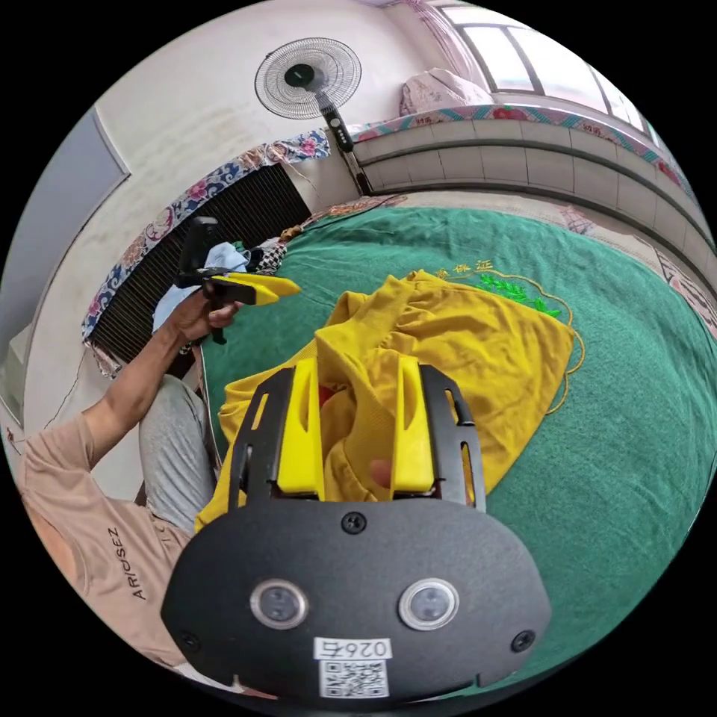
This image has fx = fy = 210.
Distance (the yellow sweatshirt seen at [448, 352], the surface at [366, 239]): 63.7 cm.
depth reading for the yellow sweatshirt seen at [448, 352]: 28.8 cm.
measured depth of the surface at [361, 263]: 61.6 cm.
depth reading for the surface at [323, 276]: 65.9 cm.
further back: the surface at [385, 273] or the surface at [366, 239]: The surface at [366, 239].
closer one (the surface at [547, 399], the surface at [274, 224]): The surface at [547, 399].
